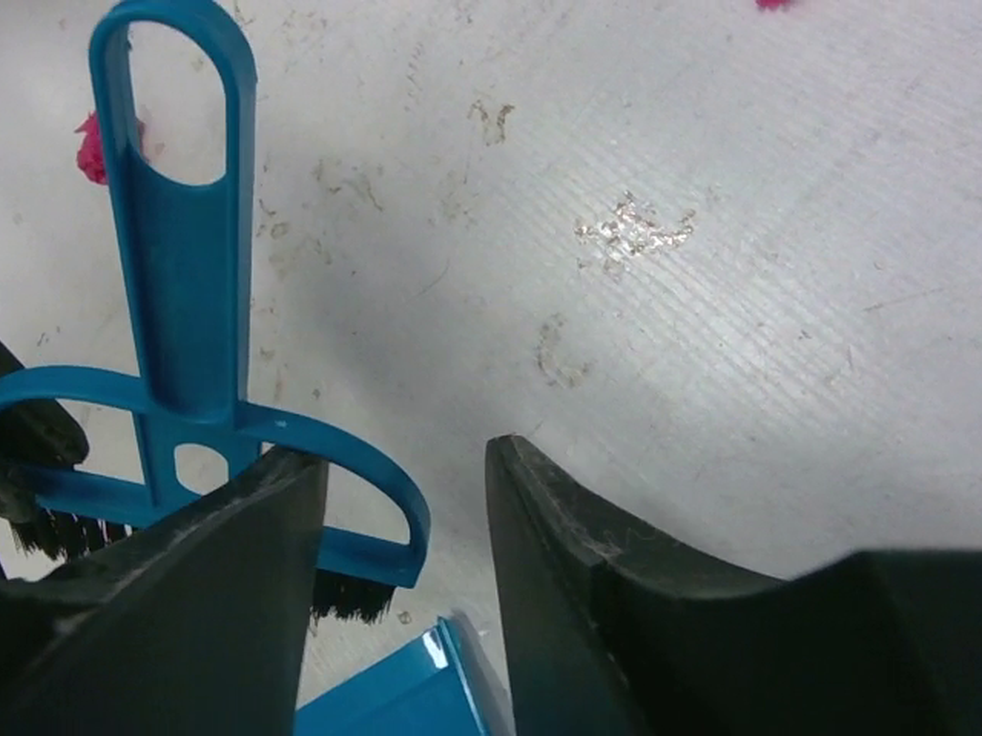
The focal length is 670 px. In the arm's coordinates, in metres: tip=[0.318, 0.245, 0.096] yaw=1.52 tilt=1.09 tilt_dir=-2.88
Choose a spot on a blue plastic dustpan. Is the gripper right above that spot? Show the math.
Blue plastic dustpan: pixel (405, 698)
Where the gripper would land: (403, 448)
Gap right in the picture ≈ -0.053 m
Gap up in the picture ≈ -0.089 m
Picture right, in the arm's axes = (cos(yaw), sin(yaw)) = (cos(1.52), sin(1.52)) = (0.051, 0.999)
Picture up, in the arm's axes = (-sin(yaw), cos(yaw)) = (-0.999, 0.051)
Move = gap right × picture right + gap up × picture up = -0.053 × (0.051, 0.999) + (-0.089) × (-0.999, 0.051) = (0.086, -0.057) m
Target = tip + move = (0.318, 0.245) + (0.086, -0.057) = (0.404, 0.188) m
Distance to move = √(0.086² + (-0.057)²) = 0.103 m
Lined up (within 0.02 m)? 0.103 ≥ 0.02, so no
